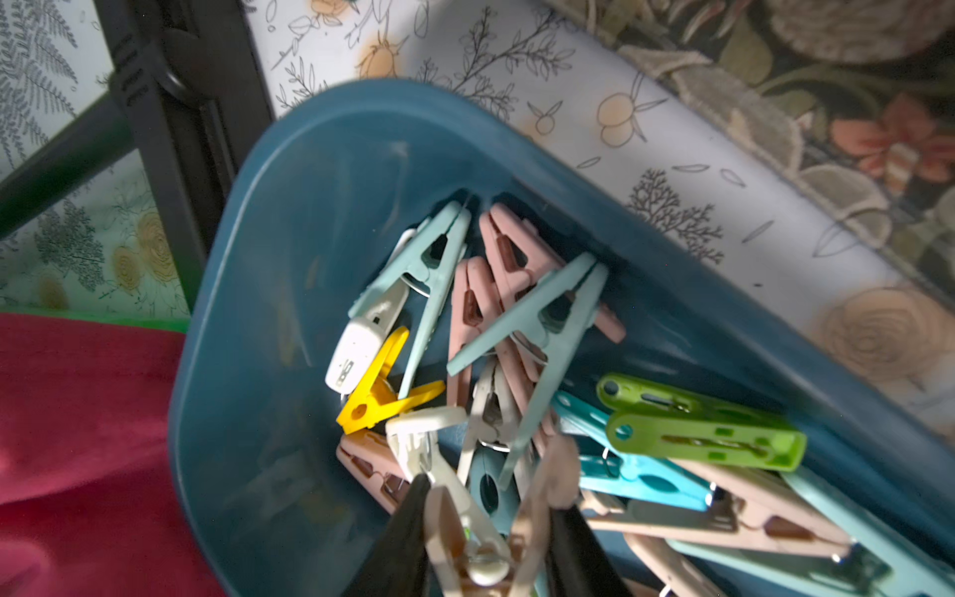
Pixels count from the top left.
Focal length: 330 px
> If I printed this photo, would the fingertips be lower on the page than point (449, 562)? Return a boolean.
false
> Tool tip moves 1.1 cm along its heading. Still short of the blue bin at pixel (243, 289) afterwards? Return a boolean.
true
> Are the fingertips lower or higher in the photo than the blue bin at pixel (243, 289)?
lower
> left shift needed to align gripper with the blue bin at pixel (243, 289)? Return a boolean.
true
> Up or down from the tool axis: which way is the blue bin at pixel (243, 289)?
up
